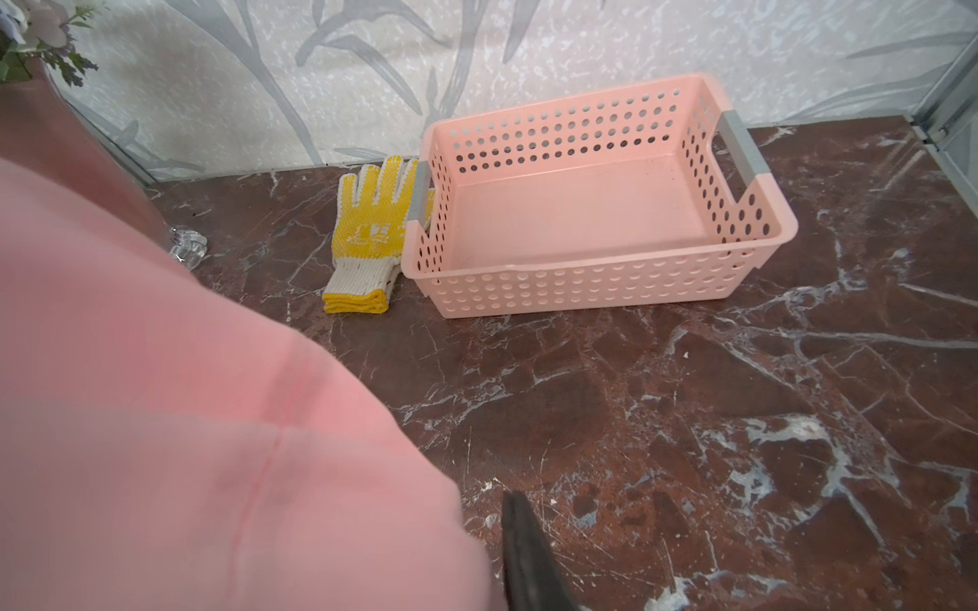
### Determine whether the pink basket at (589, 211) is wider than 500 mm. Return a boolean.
False

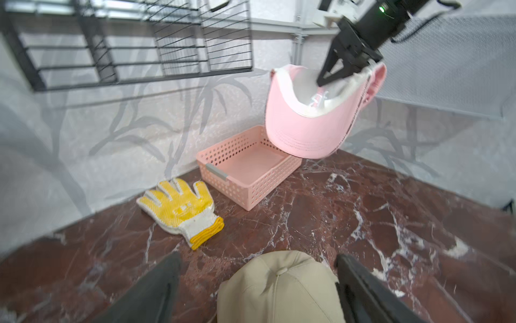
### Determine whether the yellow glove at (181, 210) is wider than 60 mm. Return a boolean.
True

